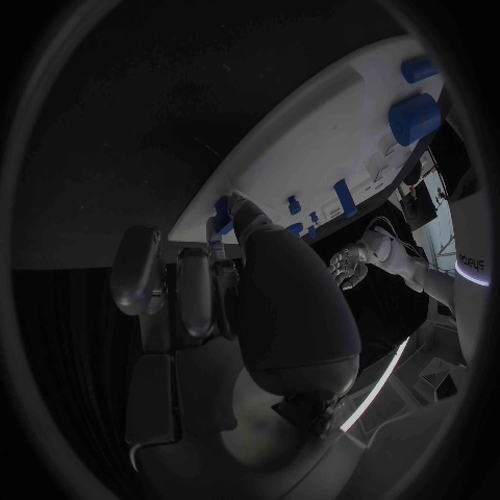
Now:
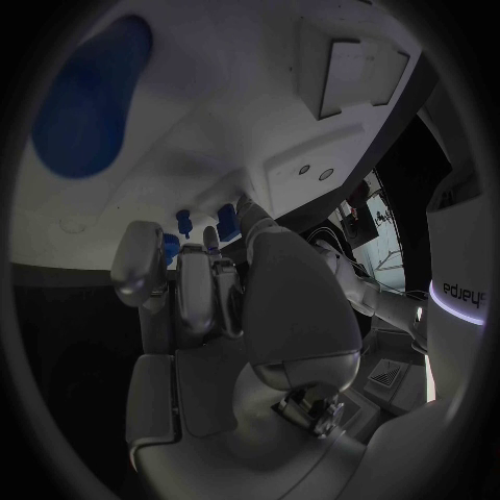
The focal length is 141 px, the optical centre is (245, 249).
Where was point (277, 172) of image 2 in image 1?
[355, 192]
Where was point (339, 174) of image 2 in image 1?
[386, 181]
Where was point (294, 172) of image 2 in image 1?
[362, 190]
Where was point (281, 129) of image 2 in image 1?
[359, 179]
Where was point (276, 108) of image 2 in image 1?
[358, 175]
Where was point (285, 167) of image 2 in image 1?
[359, 189]
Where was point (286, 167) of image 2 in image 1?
[359, 189]
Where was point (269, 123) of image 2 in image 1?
[355, 179]
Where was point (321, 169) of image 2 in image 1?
[375, 184]
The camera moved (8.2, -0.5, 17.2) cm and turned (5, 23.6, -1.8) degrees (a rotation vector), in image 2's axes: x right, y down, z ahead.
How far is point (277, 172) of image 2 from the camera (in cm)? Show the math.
Same point in image 1: (355, 192)
Lens distortion: too large to triangulate
Estimated depth ≈ 12.0 cm
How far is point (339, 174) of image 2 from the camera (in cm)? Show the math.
Same point in image 1: (386, 181)
Lens distortion: too large to triangulate
Estimated depth ≈ 17.5 cm
